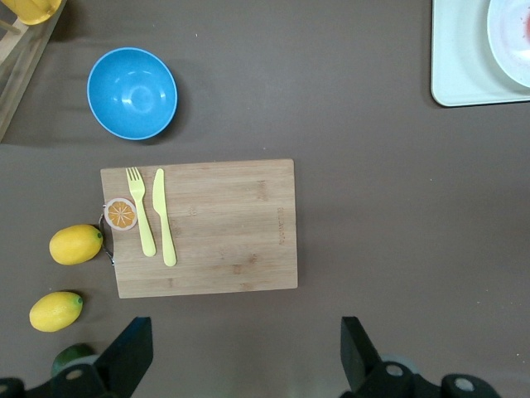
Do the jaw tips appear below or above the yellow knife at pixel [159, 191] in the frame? In the frame, the jaw tips are below the yellow knife at pixel [159, 191].
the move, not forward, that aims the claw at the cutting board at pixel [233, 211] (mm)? Lining the jaws up with the cutting board at pixel [233, 211] requires a translation of 51 mm to the left and 12 mm up.
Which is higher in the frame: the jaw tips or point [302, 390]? The jaw tips are higher in the frame.
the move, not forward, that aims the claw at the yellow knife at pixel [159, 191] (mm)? Lining the jaws up with the yellow knife requires a translation of 177 mm to the left and 48 mm up.
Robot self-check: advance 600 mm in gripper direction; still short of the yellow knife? Nope
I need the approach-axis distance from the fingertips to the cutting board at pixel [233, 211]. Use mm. Along the gripper's pointing direction, the cutting board at pixel [233, 211] lies ahead of the fingertips by 405 mm.
